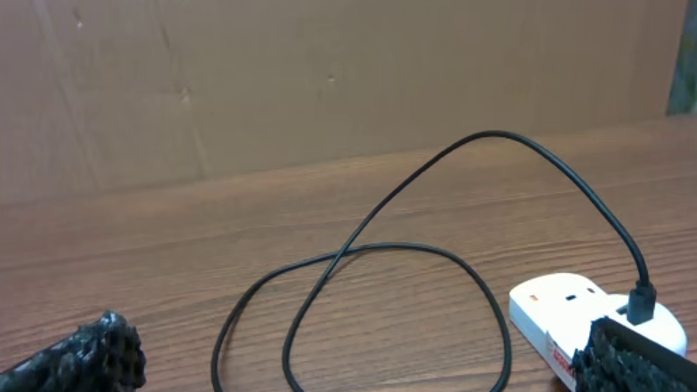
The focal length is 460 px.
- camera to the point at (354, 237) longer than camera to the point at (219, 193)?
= No
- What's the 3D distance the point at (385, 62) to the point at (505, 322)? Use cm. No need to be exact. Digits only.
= 37
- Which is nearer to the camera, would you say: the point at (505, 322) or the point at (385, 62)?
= point at (505, 322)
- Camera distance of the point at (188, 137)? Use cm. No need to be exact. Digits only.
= 63
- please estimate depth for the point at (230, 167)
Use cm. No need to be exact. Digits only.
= 65
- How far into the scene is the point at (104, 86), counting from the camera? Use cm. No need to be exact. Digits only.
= 59
